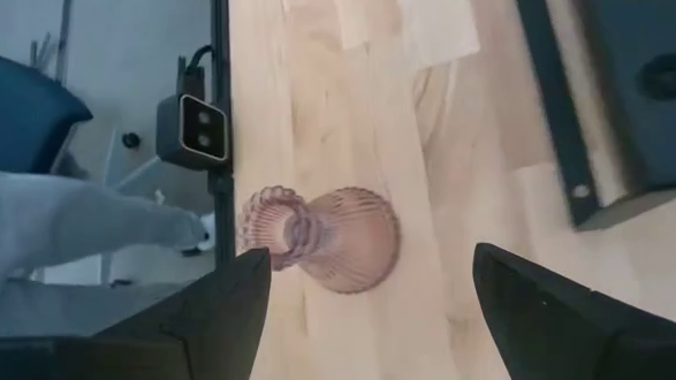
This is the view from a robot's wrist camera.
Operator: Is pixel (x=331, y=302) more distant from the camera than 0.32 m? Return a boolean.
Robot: False
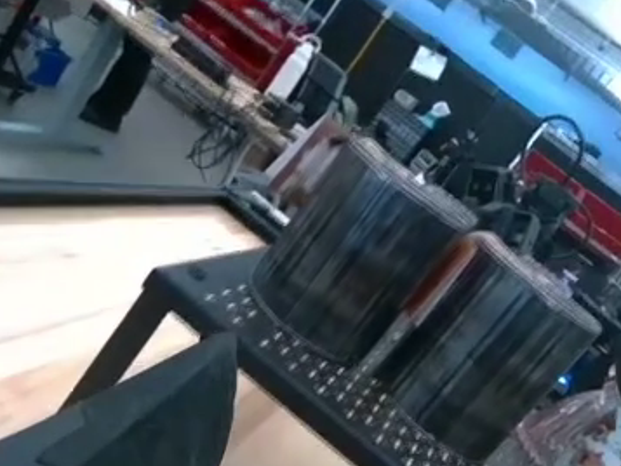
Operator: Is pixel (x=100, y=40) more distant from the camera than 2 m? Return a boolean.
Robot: True
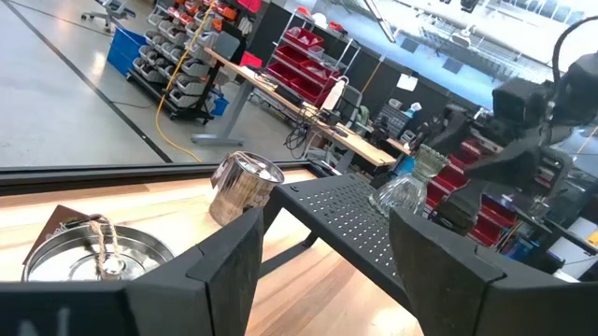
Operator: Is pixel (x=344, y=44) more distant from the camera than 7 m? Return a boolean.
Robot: False
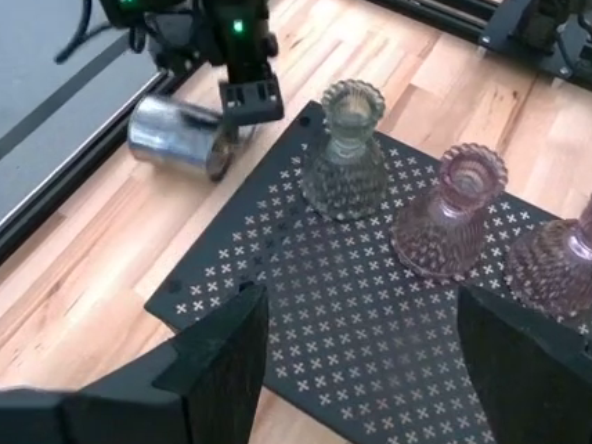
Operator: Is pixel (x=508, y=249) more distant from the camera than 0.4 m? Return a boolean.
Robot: False
